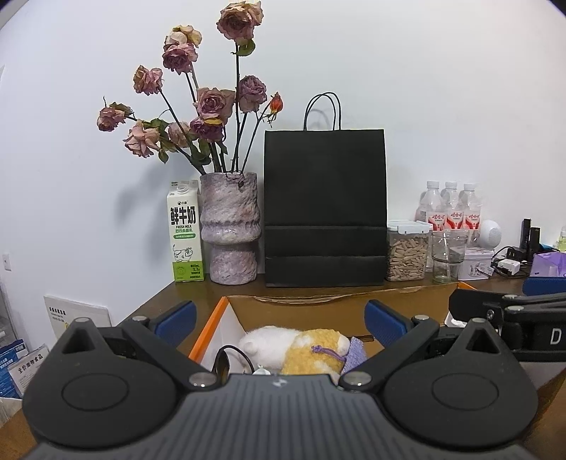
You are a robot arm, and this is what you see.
Farther one, the milk carton seen at 185,237 or the spot at 127,237?

The spot at 127,237

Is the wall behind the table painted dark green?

No, the wall is white.

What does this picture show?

It shows a cluttered table against a white wall, with an open box holding soft items, and a carton, a marbled vase of dusky pink flowers, a black bag and clear bottles behind it, seen past a black gripper.

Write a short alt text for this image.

A black robotic gripper in front of an open box of soft toys on a table, with a vase of flowers and a black paper bag behind it.

What distance is there between the milk carton seen at 185,237 and the open cardboard box seen at 318,300, in centimeters? No need to be exact.

Approx. 37 centimeters

The spot at 366,280 is it farther from camera than the spot at 185,159?

No

